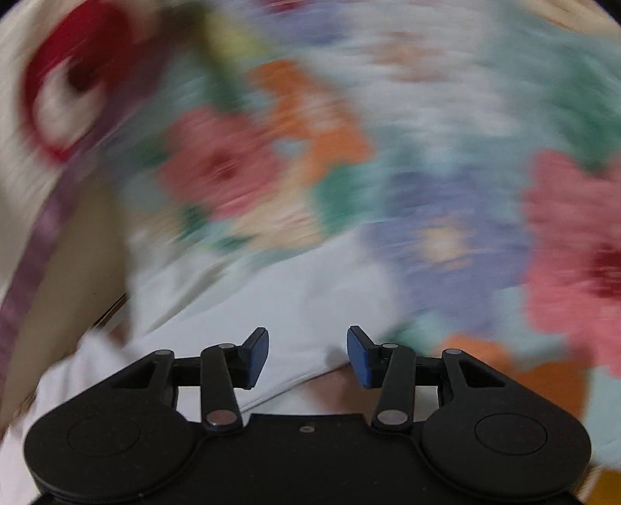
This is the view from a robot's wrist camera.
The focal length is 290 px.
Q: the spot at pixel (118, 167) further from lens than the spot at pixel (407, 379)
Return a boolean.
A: True
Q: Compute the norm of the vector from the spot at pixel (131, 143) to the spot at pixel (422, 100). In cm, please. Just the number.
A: 32.1
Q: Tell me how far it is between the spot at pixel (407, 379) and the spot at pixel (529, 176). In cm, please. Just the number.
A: 20.8
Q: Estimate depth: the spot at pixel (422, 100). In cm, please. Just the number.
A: 21.0
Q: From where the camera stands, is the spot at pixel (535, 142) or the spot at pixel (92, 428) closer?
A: spot at pixel (92, 428)
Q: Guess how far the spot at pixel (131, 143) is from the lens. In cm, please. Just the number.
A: 27.9
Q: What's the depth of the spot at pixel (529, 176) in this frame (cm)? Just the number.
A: 17.2
